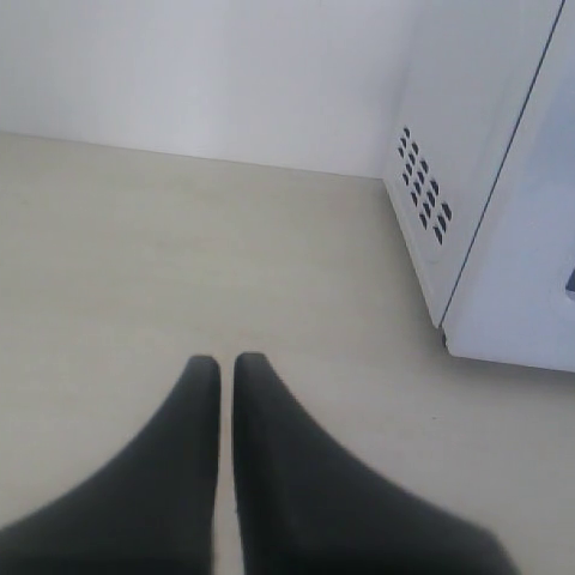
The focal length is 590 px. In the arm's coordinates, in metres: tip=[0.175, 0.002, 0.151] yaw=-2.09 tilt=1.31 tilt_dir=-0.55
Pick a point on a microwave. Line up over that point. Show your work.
Microwave: at (453, 96)
Going straight down, the gripper lands: below the image
Offset right in the image ≈ 0.177 m
Offset up in the image ≈ 0.371 m
Image right, in the arm's axes = (cos(yaw), sin(yaw)) = (cos(-2.09), sin(-2.09)) = (-0.496, -0.868)
Image up, in the arm's axes = (-sin(yaw), cos(yaw)) = (0.868, -0.496)
Move = offset right × image right + offset up × image up = 0.177 × (-0.496, -0.868) + 0.371 × (0.868, -0.496) = (0.234, -0.338) m
New position = tip + move = (0.175, 0.002) + (0.234, -0.338) = (0.409, -0.336) m
Distance to move = √(0.234² + (-0.338)²) = 0.411 m
Already lined up (within 0.02 m)? 0.411 ≥ 0.02, so no
